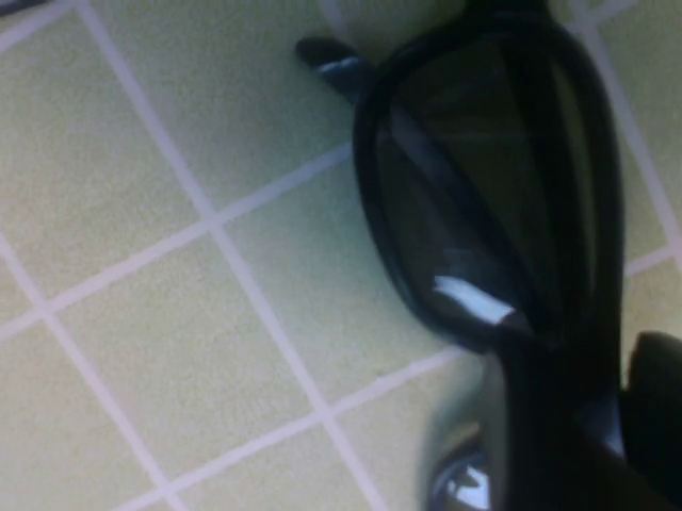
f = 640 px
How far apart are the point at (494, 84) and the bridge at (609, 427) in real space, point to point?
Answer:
The distance is about 0.068 metres.
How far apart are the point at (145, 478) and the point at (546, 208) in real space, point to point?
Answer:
The distance is about 0.110 metres.
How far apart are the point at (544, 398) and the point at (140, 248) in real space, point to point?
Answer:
The distance is about 0.089 metres.
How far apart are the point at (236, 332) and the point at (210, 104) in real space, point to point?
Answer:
The distance is about 0.049 metres.
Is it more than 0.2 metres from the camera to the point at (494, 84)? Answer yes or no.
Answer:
No.
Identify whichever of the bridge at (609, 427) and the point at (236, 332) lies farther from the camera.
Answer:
I'd go with the point at (236, 332).
